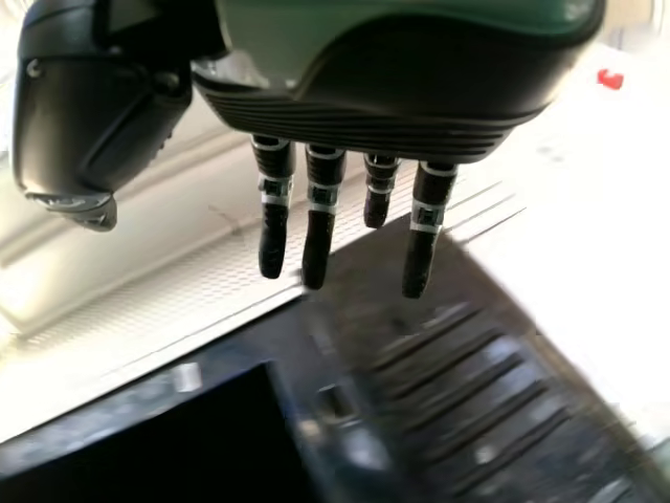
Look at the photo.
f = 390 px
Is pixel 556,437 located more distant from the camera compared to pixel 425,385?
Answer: No
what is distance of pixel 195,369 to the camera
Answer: 0.231 m
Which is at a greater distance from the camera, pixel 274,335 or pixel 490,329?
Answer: Pixel 274,335
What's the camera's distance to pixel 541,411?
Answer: 0.152 m
